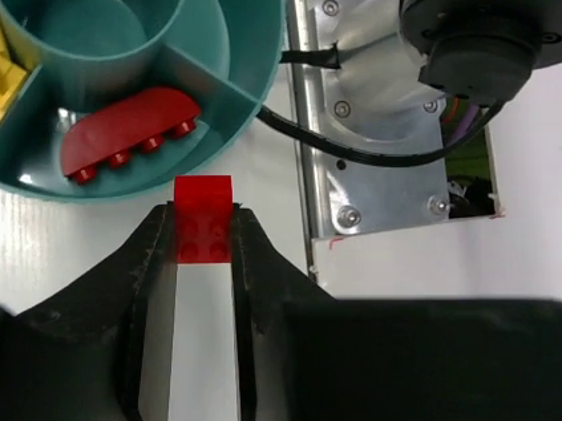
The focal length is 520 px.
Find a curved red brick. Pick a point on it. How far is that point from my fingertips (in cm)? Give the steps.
Where the fingertips would meet: at (204, 219), depth ≈ 14.9 cm
Curved red brick: at (132, 132), depth ≈ 21.6 cm
Ahead = object depth - fingertip depth = 21.6 - 14.9 = 6.7 cm
Right of the fingertips ≈ -3.3 cm
Down from the fingertips ≈ -2.8 cm
Total distance = sqrt(ahead^2 + right^2 + down^2) = sqrt(6.7^2 + (-3.3)^2 + (-2.8)^2) = 8.0 cm
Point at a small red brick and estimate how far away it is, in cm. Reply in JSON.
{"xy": [199, 235], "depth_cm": 14.6}
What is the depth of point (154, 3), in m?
0.222
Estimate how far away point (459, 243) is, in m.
0.322
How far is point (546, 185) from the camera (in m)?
0.345
